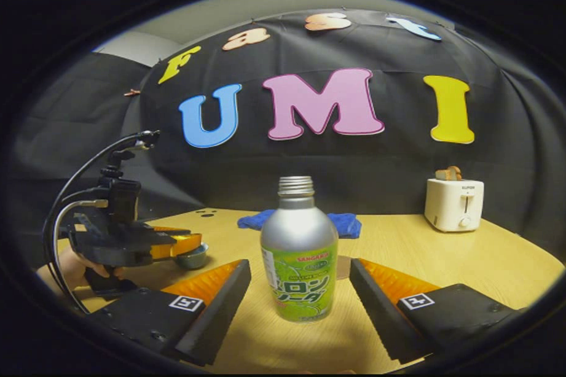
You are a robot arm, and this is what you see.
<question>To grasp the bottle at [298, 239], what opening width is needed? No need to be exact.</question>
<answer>6 cm</answer>
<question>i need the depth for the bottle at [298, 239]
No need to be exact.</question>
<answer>13 cm</answer>
